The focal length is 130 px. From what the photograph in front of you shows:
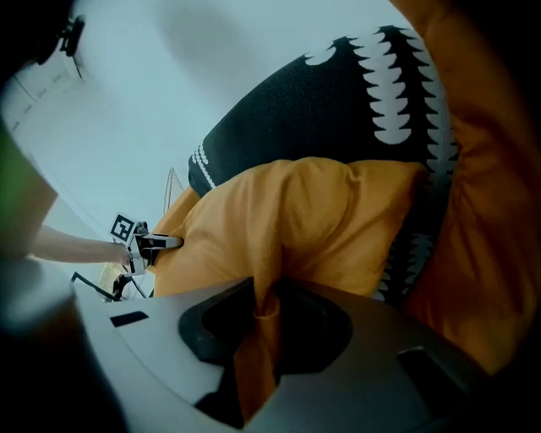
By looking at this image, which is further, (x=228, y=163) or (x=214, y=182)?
(x=214, y=182)

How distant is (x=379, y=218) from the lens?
9.7 centimetres

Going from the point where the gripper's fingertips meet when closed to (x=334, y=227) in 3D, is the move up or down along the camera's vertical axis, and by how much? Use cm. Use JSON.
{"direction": "up", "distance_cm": 4.1}

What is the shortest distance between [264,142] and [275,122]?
0.156 feet

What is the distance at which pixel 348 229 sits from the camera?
103mm

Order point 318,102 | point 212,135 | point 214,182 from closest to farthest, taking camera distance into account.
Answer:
point 318,102, point 212,135, point 214,182

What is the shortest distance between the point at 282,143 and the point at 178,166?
33.93 inches

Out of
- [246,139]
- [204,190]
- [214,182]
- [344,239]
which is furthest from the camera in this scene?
[204,190]

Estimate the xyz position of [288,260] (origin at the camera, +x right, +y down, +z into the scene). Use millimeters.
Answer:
(16, 42, 109)

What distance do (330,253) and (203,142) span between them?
49.3 cm

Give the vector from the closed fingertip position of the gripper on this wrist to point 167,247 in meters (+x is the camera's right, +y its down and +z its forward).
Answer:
(-0.250, 0.034, 0.160)

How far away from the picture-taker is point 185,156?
23.83 inches

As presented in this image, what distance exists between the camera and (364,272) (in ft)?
0.31

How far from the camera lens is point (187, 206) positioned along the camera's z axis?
0.62 meters

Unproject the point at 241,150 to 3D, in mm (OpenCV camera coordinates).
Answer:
(-68, -147, 282)

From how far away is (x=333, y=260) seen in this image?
10.4cm

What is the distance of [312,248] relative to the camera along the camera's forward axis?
106mm

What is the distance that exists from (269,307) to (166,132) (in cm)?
86.9

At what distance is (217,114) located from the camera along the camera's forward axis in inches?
12.32

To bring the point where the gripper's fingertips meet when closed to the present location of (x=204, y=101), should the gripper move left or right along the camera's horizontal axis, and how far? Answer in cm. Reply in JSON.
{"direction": "left", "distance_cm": 18.9}

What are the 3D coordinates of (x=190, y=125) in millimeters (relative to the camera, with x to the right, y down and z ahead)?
(-315, -346, 400)

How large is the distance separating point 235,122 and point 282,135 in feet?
0.44

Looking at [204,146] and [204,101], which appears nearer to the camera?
[204,101]

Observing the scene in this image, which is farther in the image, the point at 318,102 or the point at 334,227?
the point at 318,102

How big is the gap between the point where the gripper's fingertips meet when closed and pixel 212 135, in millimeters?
399

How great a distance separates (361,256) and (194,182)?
0.74 meters

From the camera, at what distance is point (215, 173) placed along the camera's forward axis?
0.44 meters
